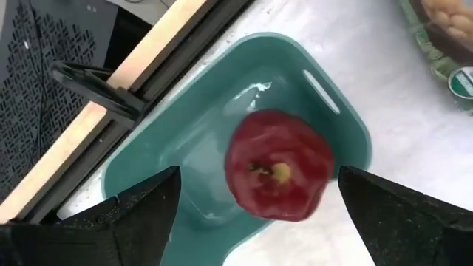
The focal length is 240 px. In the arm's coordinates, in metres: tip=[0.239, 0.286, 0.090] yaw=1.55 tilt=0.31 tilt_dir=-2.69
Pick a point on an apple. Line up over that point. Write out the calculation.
Apple: pixel (279, 161)
Spot straight below the gripper: (261, 175)
Error right in the image ≈ 0.009 m
Error up in the image ≈ 0.007 m
Image right, in the arm's axes = (cos(yaw), sin(yaw)) = (cos(1.55), sin(1.55)) = (0.021, 1.000)
Image up, in the arm's axes = (-sin(yaw), cos(yaw)) = (-1.000, 0.021)
Move = error right * image right + error up * image up = 0.009 * (0.021, 1.000) + 0.007 * (-1.000, 0.021) = (-0.007, 0.009) m
New position = tip + move = (0.239, 0.286) + (-0.007, 0.009) = (0.232, 0.295) m
Distance to move = sqrt((-0.007)^2 + 0.009^2) = 0.011 m
Already lined up (within 0.02 m)? 0.011 < 0.02, so yes
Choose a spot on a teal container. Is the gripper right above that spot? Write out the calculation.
Teal container: pixel (264, 74)
Spot straight below the gripper: (261, 175)
Error right in the image ≈ -0.001 m
Error up in the image ≈ 0.059 m
Image right, in the arm's axes = (cos(yaw), sin(yaw)) = (cos(1.55), sin(1.55)) = (0.021, 1.000)
Image up, in the arm's axes = (-sin(yaw), cos(yaw)) = (-1.000, 0.021)
Move = error right * image right + error up * image up = -0.001 * (0.021, 1.000) + 0.059 * (-1.000, 0.021) = (-0.059, 0.000) m
New position = tip + move = (0.239, 0.286) + (-0.059, 0.000) = (0.180, 0.286) m
Distance to move = sqrt((-0.059)^2 + 0.000^2) = 0.059 m
Lined up (within 0.02 m)? 0.059 >= 0.02, so no
